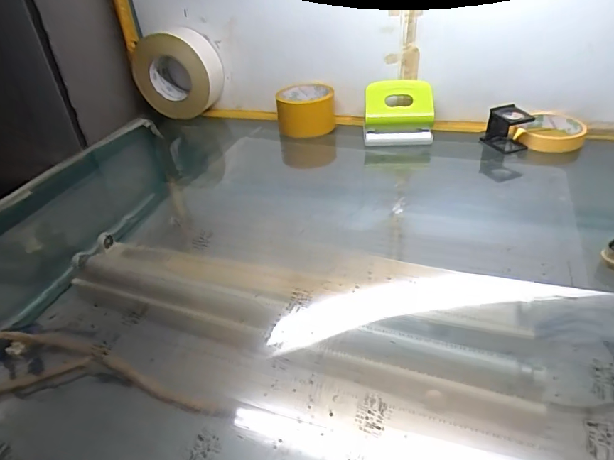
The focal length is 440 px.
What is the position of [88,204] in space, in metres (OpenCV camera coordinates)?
(-0.410, -0.047, 0.819)

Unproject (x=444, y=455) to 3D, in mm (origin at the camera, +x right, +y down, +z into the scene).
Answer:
(140, 229, 443)

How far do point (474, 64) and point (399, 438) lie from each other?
0.533 metres

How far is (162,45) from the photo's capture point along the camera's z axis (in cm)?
71.0

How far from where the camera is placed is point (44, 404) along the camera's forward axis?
20.17 inches

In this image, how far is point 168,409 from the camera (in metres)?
0.529

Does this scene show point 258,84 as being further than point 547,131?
Yes

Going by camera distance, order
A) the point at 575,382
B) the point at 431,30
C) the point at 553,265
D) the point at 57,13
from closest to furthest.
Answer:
the point at 553,265 < the point at 575,382 < the point at 431,30 < the point at 57,13

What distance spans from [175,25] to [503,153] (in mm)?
568

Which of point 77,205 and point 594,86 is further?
point 77,205

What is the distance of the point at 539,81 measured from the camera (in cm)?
65.5

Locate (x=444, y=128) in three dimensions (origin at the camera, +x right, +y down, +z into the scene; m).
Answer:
(0.203, -0.151, 0.646)

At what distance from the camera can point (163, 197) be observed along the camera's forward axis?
90.0cm

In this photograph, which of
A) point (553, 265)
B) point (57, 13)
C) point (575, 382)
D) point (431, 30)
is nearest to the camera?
point (553, 265)

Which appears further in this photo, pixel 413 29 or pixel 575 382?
pixel 413 29

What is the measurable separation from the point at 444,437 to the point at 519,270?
194mm

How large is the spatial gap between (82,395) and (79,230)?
15.48 inches

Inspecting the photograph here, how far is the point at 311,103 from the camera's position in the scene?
69.4 centimetres

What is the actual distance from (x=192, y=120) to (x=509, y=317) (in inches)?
25.31

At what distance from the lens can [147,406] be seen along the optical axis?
0.532 metres

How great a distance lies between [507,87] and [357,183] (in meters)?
0.277

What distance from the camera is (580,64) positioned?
63.2 cm

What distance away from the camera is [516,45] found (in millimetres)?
642
